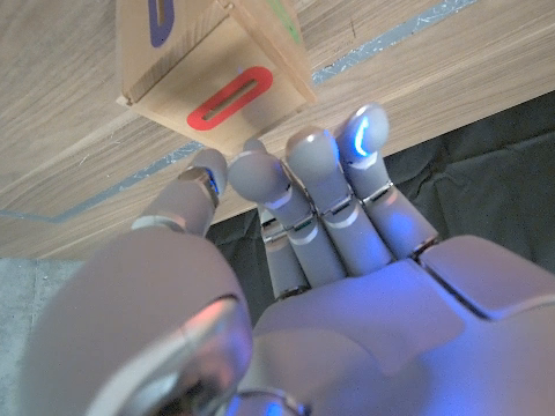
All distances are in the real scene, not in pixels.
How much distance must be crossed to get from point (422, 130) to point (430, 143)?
66 mm

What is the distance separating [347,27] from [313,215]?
0.678 ft

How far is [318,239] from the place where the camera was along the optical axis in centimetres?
10.1

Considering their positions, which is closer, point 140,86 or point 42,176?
point 140,86

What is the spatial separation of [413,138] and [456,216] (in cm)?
14.9

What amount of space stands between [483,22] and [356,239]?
1.004ft

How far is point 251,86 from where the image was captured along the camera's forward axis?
157mm

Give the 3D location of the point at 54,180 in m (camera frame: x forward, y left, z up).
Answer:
(0.361, 0.282, 0.031)

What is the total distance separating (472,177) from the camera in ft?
1.402

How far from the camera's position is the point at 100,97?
25.8cm

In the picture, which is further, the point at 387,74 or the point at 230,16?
the point at 387,74

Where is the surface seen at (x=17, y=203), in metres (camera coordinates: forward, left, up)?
(0.393, 0.354, 0.004)

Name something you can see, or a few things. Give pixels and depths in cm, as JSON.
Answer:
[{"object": "small wooden box", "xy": [209, 58], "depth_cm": 13.7}]

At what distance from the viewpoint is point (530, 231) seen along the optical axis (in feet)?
1.237

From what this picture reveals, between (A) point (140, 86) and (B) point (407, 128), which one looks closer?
(A) point (140, 86)

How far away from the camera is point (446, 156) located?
0.451 metres

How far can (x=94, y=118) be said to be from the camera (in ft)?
0.913

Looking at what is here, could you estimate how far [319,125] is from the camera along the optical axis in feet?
1.171
